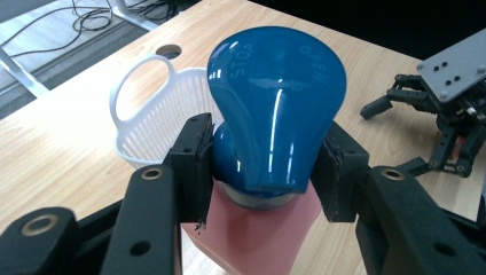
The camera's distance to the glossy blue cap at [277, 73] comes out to 8 cm.
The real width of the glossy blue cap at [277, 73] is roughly 4 cm.
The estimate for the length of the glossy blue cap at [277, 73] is 5 cm.
